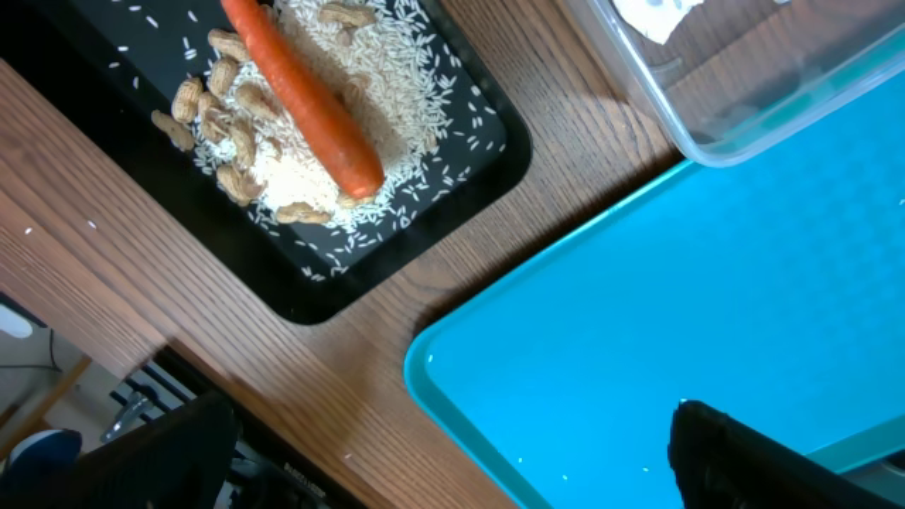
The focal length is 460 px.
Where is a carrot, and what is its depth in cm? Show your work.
Pixel: (344, 150)
Endpoints: (285, 106), (320, 80)
Span in pixels = sqrt((320 - 285)**2 + (106 - 80)**2) = 44 px
True span ~ 2.3 cm
Distance = focal length * true span / span in pixels = 460 * 2.3 / 44 = 24.0 cm
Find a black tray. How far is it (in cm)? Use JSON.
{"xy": [54, 33], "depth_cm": 25.1}
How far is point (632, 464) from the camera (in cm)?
38.2
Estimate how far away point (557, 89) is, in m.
0.265
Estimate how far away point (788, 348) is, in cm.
33.1
